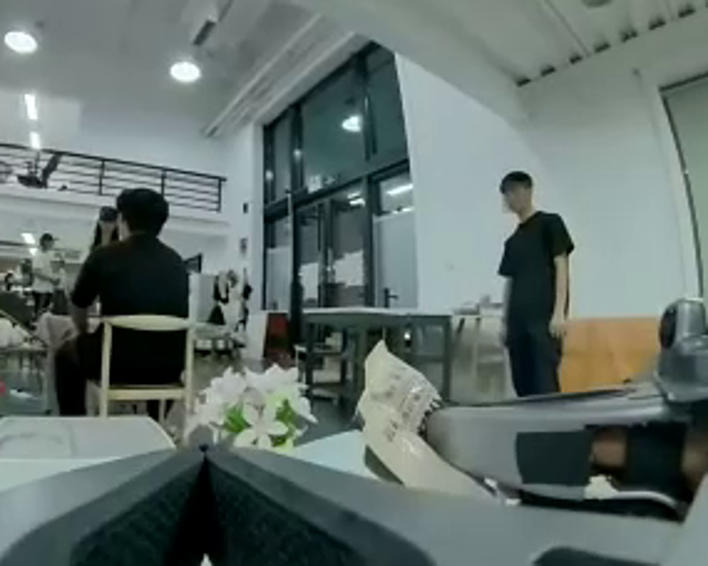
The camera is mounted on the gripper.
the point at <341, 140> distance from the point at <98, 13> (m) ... 4.34
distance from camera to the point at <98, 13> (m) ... 4.01
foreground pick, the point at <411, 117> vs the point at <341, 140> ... point at <411, 117>
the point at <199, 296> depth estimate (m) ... 6.67
